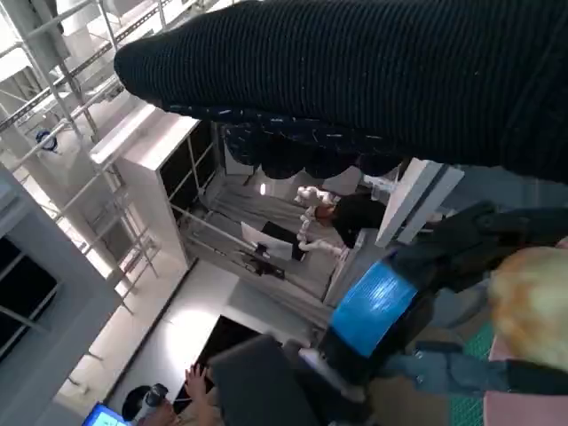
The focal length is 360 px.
<question>What's the distance from my viewpoint to point <366, 82> in centimetres?</question>
<answer>6.4</answer>
<question>Estimate depth: point <236, 27>. In centimetres, please.</question>
<answer>6.9</answer>
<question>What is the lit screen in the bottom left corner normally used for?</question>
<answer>It is normally used to display information or images.</answer>
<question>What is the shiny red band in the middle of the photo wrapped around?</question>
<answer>The shiny band is blue, not red, and it is wrapped around a black part of the device.</answer>
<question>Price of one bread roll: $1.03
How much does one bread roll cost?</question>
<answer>$1.03</answer>
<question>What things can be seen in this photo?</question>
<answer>There is a dark ribbed fabric object, a black device with a shiny band, a yellowish rounded object, white metal frames, a person in dark clothing, a hand and a lit screen.</answer>
